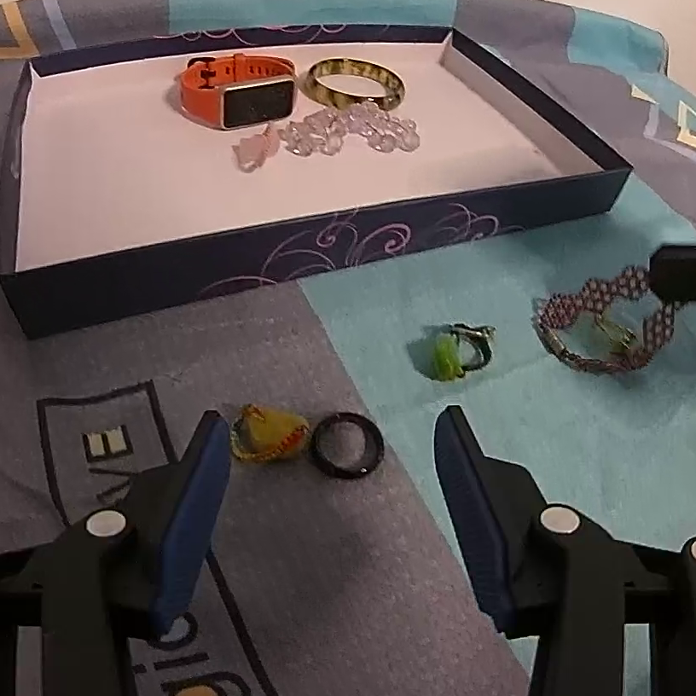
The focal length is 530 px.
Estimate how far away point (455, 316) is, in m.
0.20
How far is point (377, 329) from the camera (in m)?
0.19
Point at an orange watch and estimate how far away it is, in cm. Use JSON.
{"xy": [242, 90], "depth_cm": 24.8}
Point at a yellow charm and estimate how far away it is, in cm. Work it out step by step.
Position in the image: (266, 432)
Endpoints: (265, 461), (274, 409)
Size in the image = √((274 − 265)² + (461 − 409)²) = 53 px
True size ≈ 1.6 cm
Depth = focal length × true size ÷ size in the image = 530 × 1.6 ÷ 53 = 16.0 cm
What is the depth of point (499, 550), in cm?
7.2
